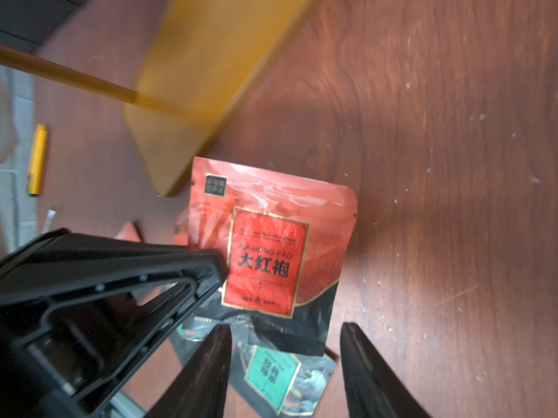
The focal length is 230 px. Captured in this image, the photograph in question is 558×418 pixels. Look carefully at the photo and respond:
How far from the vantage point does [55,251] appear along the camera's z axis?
10.7cm

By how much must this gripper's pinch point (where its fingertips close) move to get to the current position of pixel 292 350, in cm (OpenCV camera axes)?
(0.3, 2.0, 2.8)

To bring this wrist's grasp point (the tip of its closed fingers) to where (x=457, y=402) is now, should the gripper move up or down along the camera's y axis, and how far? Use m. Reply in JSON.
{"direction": "down", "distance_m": 0.052}

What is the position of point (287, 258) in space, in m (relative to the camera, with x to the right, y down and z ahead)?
(0.004, 0.022, 0.116)

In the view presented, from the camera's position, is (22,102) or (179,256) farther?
(22,102)

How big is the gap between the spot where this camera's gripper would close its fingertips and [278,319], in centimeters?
2.7

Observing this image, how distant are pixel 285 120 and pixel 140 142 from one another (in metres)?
0.178

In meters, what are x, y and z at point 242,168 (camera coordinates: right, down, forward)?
(-0.017, -0.018, 0.112)

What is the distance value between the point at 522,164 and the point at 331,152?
0.098 m

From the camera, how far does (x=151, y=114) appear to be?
0.821 feet

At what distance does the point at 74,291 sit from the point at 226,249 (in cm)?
6.4

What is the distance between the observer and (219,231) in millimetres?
119

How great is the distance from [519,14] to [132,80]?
1.123ft

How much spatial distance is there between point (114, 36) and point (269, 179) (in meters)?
0.341

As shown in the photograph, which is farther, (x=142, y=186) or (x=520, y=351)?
(x=142, y=186)

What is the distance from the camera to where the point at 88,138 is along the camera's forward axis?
1.158 ft

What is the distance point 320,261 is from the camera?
0.114 m

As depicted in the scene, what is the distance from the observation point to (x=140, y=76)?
10.16 inches

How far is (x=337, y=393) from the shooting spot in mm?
168

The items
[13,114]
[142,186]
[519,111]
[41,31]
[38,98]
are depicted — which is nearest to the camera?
[519,111]

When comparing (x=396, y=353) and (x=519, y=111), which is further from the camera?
(x=396, y=353)

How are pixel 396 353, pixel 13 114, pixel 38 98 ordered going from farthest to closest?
pixel 13 114, pixel 38 98, pixel 396 353

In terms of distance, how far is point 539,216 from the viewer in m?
0.108

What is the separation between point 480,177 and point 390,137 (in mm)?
51

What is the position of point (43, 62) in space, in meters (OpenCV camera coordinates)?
(-0.205, -0.120, 0.210)

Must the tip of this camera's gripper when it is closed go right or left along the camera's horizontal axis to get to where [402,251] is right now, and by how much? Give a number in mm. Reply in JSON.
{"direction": "right", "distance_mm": 71}

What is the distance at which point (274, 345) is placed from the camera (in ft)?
0.410
